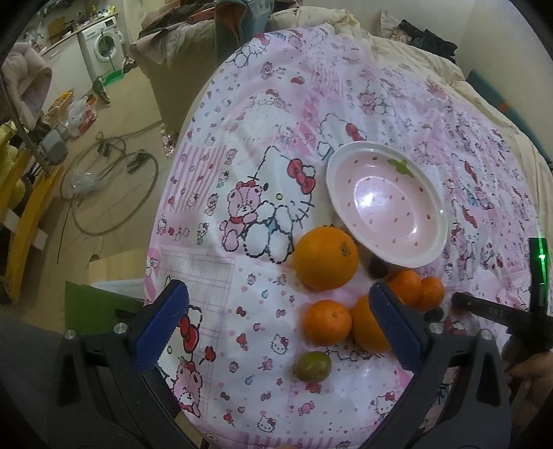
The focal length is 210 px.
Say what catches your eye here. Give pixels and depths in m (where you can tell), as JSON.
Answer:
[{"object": "washing machine", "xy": [103, 45]}, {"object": "dark small fruit", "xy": [378, 268], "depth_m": 0.221}, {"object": "pink strawberry-pattern plate", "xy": [429, 193], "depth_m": 0.275}, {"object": "green fruit", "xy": [311, 366], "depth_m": 0.148}]

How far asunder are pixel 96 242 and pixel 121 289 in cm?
40.5

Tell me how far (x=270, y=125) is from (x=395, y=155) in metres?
0.205

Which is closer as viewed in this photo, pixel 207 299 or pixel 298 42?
pixel 207 299

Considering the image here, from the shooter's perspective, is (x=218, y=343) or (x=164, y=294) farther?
(x=218, y=343)

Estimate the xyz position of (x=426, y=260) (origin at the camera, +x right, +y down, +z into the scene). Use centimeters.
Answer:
(17.9, 4.6, 20.7)

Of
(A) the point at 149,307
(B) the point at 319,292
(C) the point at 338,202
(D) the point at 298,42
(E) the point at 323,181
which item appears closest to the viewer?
(A) the point at 149,307

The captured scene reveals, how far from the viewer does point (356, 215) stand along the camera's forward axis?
25.6 cm

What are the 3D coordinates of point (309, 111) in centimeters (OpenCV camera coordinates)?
(5.3, -18.5, 32.0)

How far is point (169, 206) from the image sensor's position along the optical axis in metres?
0.261

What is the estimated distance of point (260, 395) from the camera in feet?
0.463

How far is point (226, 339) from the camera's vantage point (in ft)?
0.527

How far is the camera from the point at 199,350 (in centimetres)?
15.6

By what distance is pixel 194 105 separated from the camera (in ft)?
0.981

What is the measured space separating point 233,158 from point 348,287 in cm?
20.8

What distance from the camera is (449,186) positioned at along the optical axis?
0.295 m

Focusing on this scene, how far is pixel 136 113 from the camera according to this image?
3.497 ft

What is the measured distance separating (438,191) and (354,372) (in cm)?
32.4
